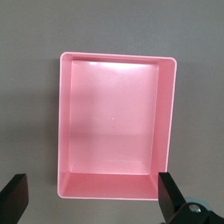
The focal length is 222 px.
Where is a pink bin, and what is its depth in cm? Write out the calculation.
Position in the image: (116, 187)
Edges: (59, 124), (170, 128)
Size in the image = sqrt((170 - 59)^2 + (128 - 124)^2) = 111 px
Actual size ≈ 24.4 cm
Distance from the camera = focal length * actual size / size in the image = 222 * 24.4 / 111 = 48.8 cm
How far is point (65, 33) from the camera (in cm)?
53.8
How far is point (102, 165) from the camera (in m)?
0.58
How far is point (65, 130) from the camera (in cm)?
51.6
